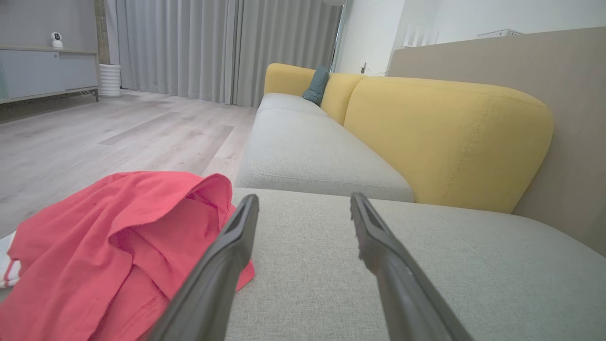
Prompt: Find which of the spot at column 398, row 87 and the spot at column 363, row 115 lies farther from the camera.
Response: spot at column 363, row 115

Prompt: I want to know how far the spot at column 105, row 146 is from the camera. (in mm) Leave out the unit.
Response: 1410

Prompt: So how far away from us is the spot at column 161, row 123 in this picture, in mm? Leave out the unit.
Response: 2038

